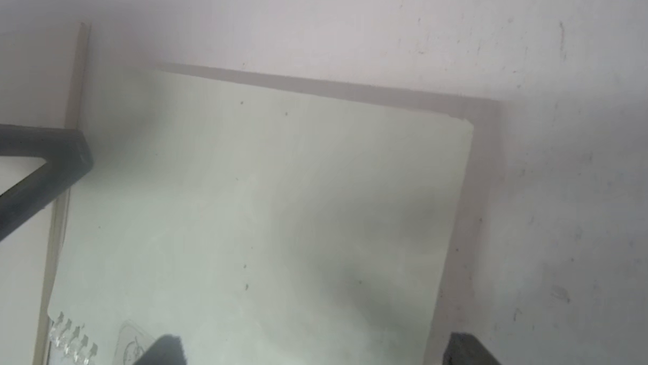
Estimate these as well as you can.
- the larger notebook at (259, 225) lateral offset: 1 centimeter left.
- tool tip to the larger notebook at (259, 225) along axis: 5 centimeters.
